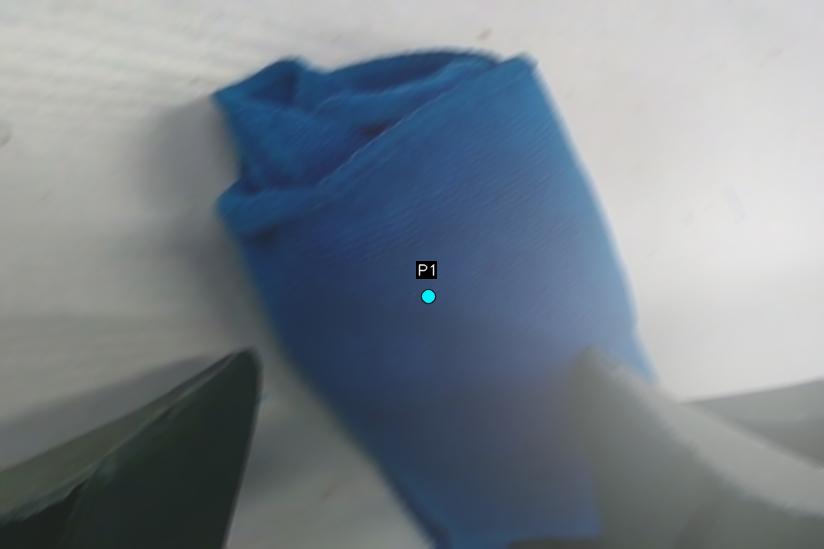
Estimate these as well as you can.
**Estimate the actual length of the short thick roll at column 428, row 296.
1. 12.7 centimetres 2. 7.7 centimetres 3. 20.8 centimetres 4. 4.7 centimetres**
1.

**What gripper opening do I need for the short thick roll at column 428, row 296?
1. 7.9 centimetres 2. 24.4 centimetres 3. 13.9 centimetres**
1.

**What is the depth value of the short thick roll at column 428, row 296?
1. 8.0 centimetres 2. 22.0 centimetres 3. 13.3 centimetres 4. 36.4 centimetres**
3.

